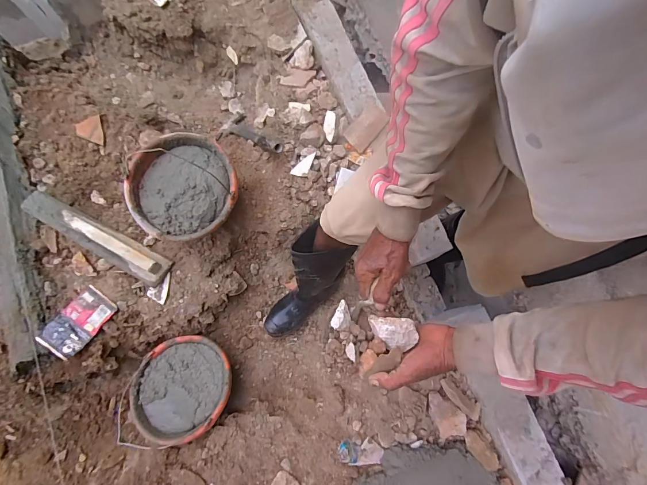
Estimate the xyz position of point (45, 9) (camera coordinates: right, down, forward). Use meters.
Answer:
(-0.901, -0.754, 1.089)

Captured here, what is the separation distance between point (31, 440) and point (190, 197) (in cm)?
83.6

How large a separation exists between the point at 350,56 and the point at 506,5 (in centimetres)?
92.1

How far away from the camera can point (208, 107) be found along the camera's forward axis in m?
1.166

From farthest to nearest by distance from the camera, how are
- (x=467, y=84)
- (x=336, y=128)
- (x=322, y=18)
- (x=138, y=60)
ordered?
(x=138, y=60), (x=322, y=18), (x=336, y=128), (x=467, y=84)

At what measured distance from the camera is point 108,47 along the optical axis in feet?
3.916

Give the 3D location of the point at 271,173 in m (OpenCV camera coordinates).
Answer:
(-0.146, -0.193, 0.946)

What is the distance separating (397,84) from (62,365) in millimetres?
996

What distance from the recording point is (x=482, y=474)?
77.0cm

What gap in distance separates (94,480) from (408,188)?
3.664 feet

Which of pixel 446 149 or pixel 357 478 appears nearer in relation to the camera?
pixel 446 149

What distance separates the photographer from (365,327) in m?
0.537

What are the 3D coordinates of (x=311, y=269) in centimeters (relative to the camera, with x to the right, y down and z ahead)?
(-2.7, 6.1, 77.3)

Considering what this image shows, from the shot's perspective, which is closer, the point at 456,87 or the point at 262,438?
the point at 456,87

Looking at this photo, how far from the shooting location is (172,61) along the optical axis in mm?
1158

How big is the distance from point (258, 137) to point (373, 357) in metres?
0.696

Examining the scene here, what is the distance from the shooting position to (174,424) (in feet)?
2.766

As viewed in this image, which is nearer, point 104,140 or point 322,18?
point 104,140

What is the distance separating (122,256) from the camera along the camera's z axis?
82.2 centimetres

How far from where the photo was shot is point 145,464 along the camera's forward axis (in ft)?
2.854

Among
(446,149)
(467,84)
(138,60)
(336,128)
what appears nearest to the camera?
(467,84)

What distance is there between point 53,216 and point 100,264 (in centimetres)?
16.7

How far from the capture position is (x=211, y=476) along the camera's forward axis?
79.3cm
